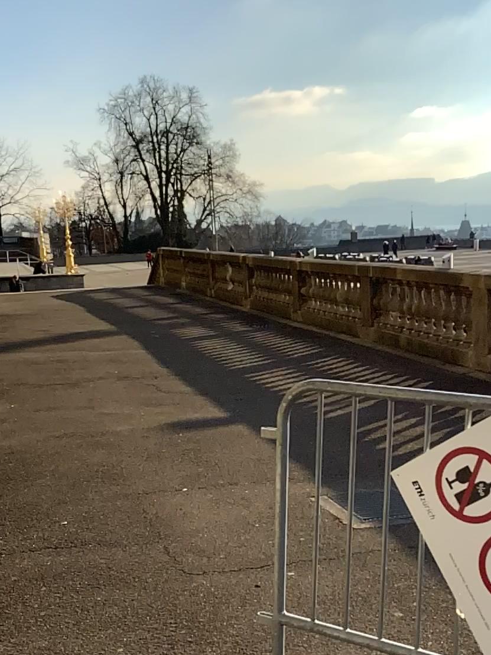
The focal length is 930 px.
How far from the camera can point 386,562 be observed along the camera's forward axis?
167 inches

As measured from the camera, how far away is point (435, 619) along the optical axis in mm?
3722

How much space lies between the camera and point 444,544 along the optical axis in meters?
2.59

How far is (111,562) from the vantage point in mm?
4442

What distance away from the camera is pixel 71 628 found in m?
3.70

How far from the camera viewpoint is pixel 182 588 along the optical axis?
410cm

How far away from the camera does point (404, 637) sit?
3.57 meters

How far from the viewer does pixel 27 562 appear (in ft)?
14.6

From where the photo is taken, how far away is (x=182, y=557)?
4.48 meters
